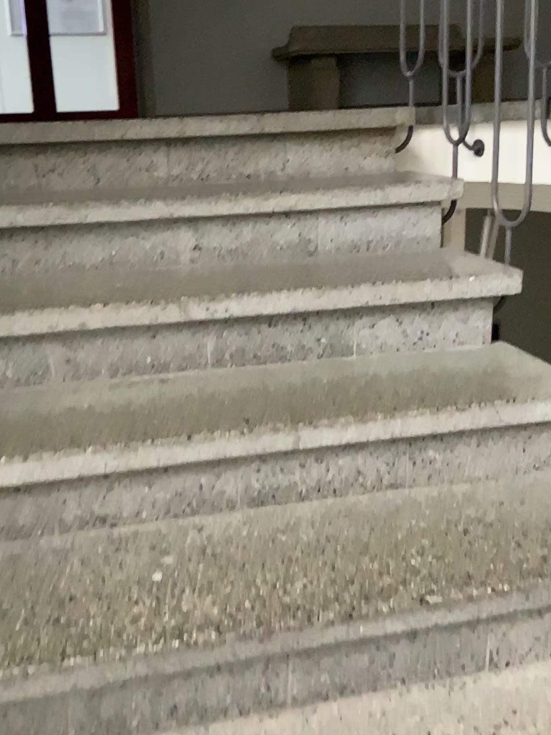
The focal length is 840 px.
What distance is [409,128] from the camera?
218 centimetres

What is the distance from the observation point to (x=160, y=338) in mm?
1622

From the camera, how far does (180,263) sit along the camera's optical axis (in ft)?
6.00

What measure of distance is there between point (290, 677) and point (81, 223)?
1080 millimetres

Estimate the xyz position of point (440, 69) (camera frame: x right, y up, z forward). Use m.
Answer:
(0.41, 0.73, 2.06)

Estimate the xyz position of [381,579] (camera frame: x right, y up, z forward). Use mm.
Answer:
(155, -310, 1262)

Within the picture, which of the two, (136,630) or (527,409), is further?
(527,409)

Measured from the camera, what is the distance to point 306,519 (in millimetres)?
1445

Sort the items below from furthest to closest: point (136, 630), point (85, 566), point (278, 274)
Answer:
1. point (278, 274)
2. point (85, 566)
3. point (136, 630)

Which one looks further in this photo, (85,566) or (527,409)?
(527,409)

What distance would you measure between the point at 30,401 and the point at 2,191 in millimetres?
619

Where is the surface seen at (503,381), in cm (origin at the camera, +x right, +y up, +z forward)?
(42, -3, 159)

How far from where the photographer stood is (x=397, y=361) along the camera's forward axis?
5.61 feet

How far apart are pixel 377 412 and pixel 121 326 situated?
0.51m

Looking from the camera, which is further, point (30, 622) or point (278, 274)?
point (278, 274)

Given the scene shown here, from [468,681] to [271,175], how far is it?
4.37 ft

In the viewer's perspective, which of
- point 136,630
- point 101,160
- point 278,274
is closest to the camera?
point 136,630

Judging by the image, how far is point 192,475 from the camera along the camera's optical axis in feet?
4.57

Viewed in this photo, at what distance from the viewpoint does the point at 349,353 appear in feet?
5.66

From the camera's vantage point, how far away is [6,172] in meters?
2.00

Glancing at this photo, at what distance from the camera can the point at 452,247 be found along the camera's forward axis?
1954 millimetres

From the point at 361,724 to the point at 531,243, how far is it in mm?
972

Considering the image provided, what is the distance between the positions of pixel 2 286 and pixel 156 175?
534 millimetres
